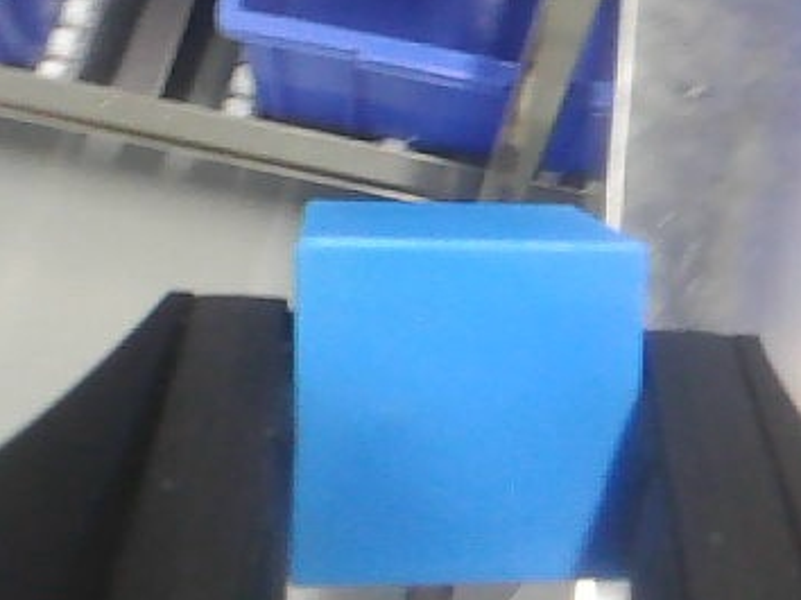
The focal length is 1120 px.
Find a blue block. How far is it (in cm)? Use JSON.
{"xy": [469, 336], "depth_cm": 10.4}
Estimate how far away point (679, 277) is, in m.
0.31
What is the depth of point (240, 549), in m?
0.08
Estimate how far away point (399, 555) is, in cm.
11.0
